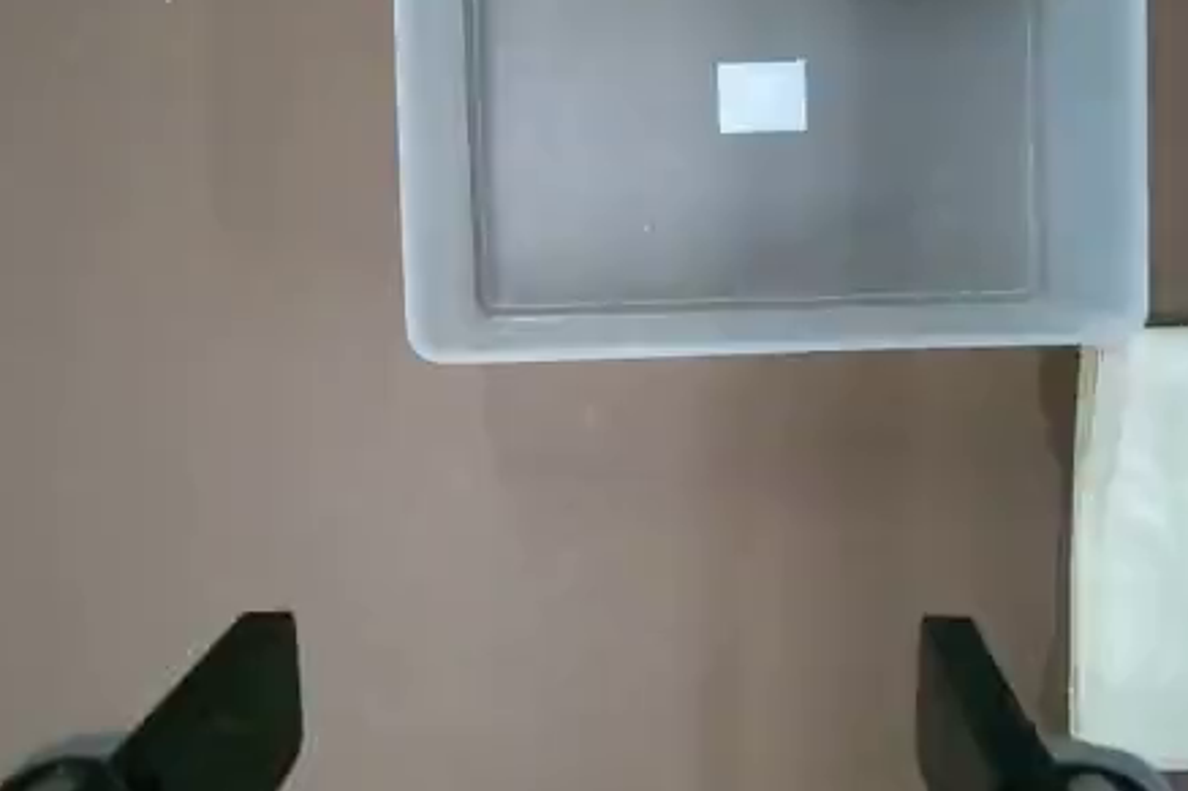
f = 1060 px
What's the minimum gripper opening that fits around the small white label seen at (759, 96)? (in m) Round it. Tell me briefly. The physical width of the small white label seen at (759, 96) comes out to 0.05 metres.
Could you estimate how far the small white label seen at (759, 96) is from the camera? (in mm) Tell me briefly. Looking through the camera, the small white label seen at (759, 96) is about 554 millimetres away.
